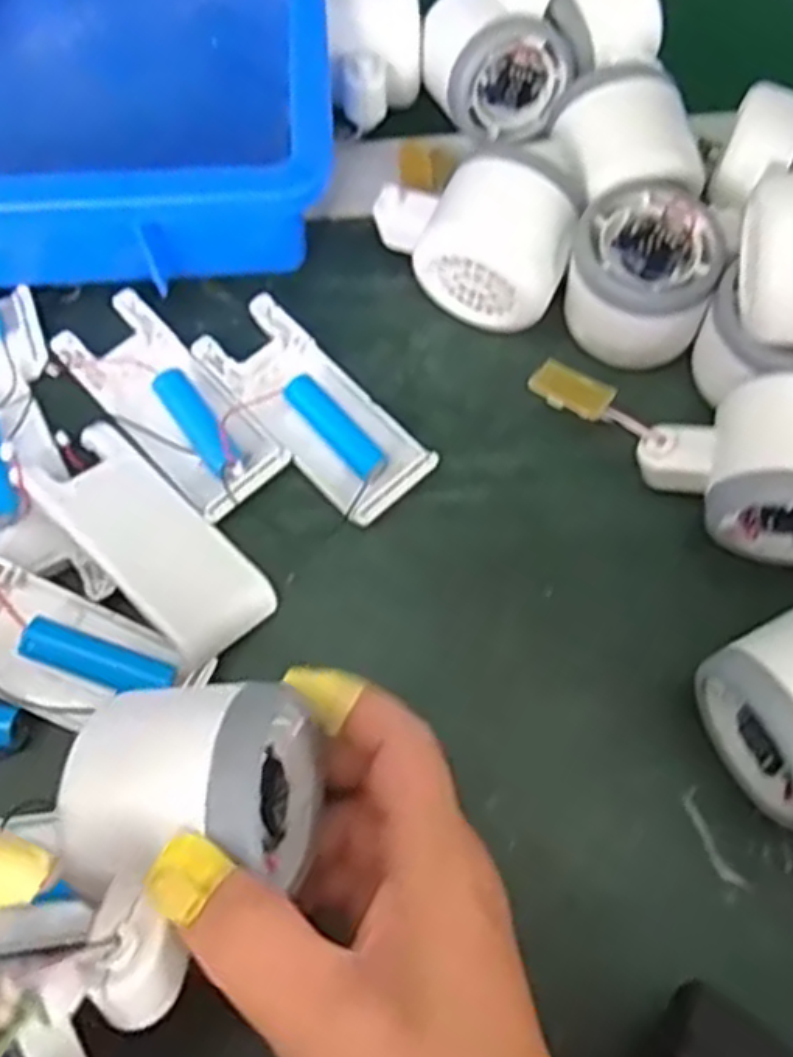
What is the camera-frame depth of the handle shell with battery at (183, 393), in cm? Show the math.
Opposite edges: (65, 330), (233, 509)
Real span across the view ≈ 9.7 cm
Span in the image = √((233 − 65)² + (509 − 330)²) = 245 px
Focal length ≈ 970 px
Depth = focal length × real span / span in the image = 970 × 9.7 / 245 = 38.4 cm
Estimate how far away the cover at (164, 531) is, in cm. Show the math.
Opposite edges: (85, 430), (263, 623)
Real span across the view ≈ 9.6 cm
Span in the image = √((263 − 85)² + (623 − 430)²) = 263 px
Depth = focal length × real span / span in the image = 970 × 9.6 / 263 = 35.4 cm
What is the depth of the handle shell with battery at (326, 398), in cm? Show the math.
Opposite edges: (201, 337), (380, 516)
Real span across the view ≈ 10.1 cm
Span in the image = √((380 − 201)² + (516 − 337)²) = 253 px
Depth = focal length × real span / span in the image = 970 × 10.1 / 253 = 38.7 cm
